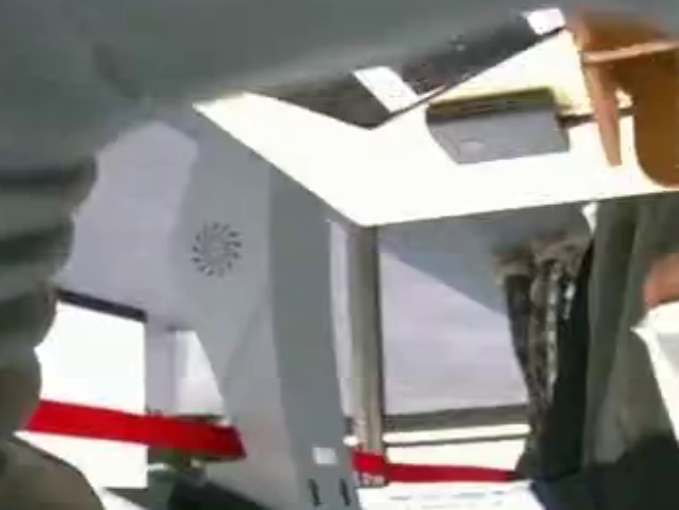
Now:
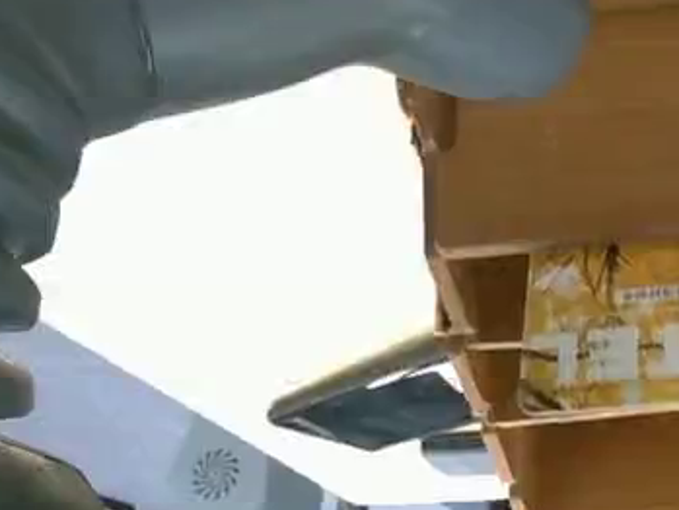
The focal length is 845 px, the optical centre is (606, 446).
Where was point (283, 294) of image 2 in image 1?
out of view
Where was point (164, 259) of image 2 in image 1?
out of view
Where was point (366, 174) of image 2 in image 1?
out of view
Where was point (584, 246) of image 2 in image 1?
out of view
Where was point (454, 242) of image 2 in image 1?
out of view
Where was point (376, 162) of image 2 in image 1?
out of view
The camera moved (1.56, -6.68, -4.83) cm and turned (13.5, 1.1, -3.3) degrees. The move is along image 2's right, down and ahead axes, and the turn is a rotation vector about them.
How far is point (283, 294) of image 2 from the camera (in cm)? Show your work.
Same point in image 1: out of view, so can't triangulate
Estimated depth ≈ 35.4 cm
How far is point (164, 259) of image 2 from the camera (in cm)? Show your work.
Same point in image 1: out of view, so can't triangulate
Estimated depth ≈ 32.8 cm
